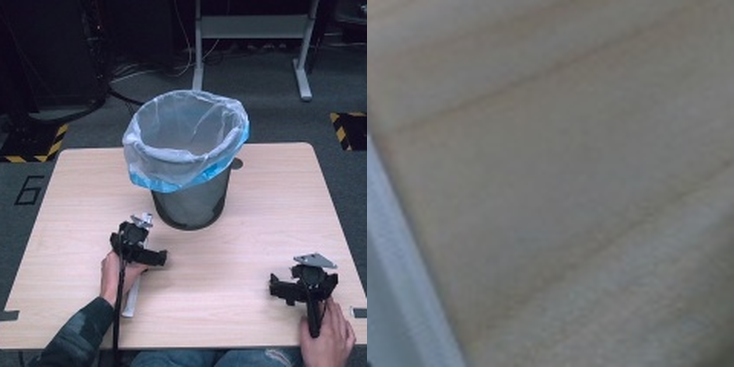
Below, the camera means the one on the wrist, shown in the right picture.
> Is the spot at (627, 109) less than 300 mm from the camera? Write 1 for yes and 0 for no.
1
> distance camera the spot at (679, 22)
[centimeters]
I'd say 11.4 cm.
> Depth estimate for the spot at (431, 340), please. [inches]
Roughly 3.7 in.
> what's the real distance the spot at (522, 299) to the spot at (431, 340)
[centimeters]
Best guess: 1.4 cm.
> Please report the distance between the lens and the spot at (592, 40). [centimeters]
The spot at (592, 40) sits about 11.2 cm away.
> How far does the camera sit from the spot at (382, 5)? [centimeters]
I'd estimate 10.8 cm.
